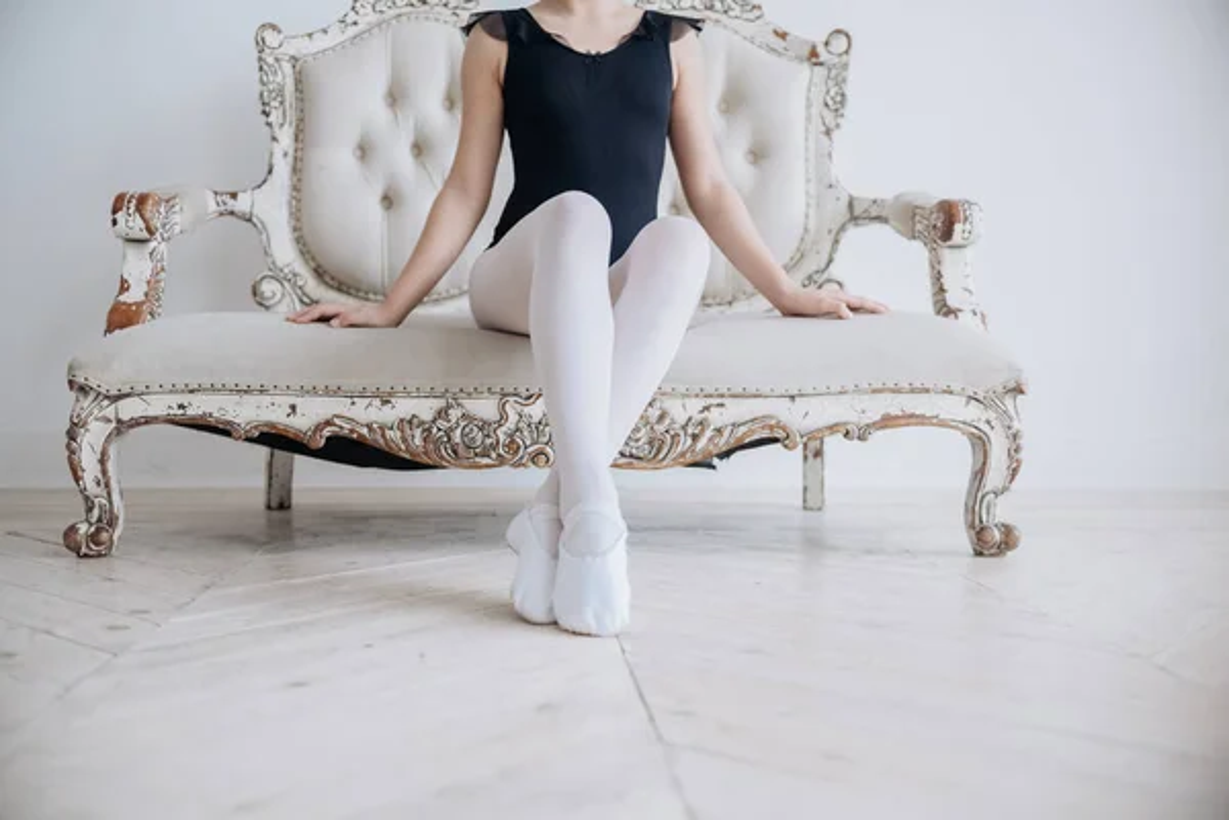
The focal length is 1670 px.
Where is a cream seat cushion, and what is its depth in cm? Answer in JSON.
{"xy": [511, 361], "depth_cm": 245.5}
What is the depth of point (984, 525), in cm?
255.9
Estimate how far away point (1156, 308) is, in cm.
352.3
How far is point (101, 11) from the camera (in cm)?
341.1
